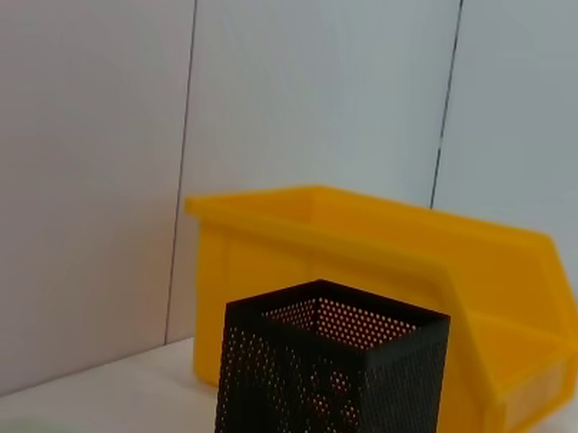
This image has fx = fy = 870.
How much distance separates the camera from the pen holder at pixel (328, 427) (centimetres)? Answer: It's about 33.4 cm away.
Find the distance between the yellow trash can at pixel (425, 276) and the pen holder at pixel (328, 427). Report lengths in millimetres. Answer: I'd say 124 mm.
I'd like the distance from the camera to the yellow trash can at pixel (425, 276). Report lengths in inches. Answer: About 17.1 in.
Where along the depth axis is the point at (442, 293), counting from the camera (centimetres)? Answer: Somewhere near 42.9 cm.
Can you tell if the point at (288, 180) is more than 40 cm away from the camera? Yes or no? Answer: yes
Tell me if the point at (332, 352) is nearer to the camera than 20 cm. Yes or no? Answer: no
